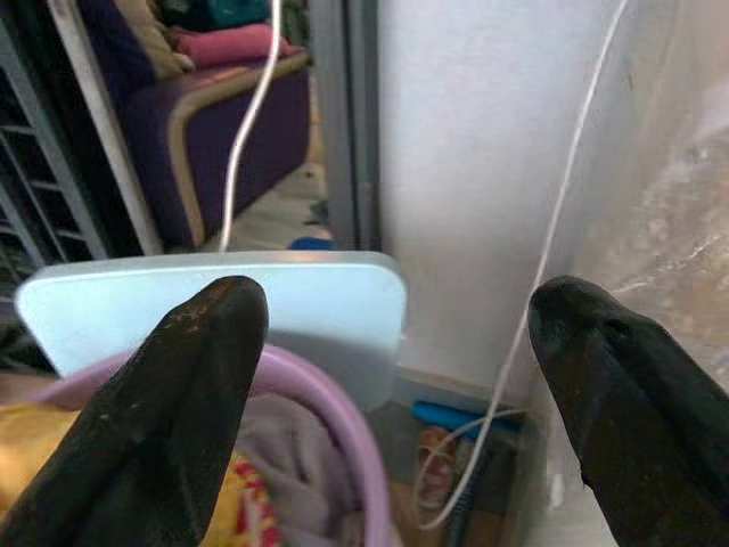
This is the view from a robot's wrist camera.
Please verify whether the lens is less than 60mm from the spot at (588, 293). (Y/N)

N

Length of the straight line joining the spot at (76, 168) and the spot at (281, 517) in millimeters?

982

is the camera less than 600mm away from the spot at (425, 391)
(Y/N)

N

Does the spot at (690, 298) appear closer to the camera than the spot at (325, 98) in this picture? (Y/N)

Y

